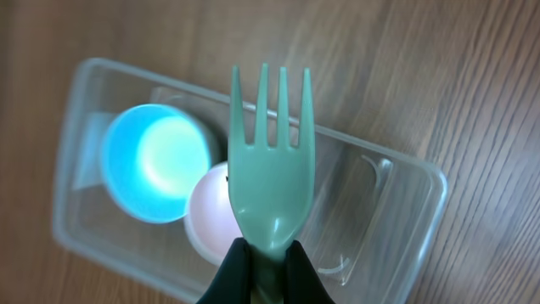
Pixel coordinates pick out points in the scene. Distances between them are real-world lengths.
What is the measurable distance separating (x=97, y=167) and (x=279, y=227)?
0.362m

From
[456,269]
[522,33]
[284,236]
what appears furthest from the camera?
[456,269]

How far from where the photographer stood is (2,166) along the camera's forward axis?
399mm

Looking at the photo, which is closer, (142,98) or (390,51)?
(390,51)

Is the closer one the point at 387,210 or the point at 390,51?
the point at 390,51

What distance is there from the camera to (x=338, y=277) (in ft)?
1.051

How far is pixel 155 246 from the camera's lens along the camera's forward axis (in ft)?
1.196

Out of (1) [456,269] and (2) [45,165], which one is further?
(2) [45,165]

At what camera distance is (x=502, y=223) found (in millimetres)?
278

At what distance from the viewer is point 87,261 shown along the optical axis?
15.44 inches

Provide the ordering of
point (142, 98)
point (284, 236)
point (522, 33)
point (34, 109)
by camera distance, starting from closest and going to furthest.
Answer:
point (284, 236) → point (522, 33) → point (142, 98) → point (34, 109)

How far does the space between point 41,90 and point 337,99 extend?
38.7cm

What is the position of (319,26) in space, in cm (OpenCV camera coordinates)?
(5.2, -13.1, 28.8)

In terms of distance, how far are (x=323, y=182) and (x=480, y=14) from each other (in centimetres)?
22.2

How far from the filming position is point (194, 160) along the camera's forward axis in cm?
32.3

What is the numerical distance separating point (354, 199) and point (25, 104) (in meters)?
0.451

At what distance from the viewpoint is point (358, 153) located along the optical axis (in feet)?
0.975

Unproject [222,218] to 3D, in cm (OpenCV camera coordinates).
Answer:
(-3.4, 4.8, 19.9)

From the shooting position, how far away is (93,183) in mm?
371

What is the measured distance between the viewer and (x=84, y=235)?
15.21 inches

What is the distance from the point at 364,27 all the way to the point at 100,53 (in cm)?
31.4

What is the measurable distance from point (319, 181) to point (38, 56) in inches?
15.63

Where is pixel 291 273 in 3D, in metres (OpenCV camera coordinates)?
(0.005, 0.030, 0.069)
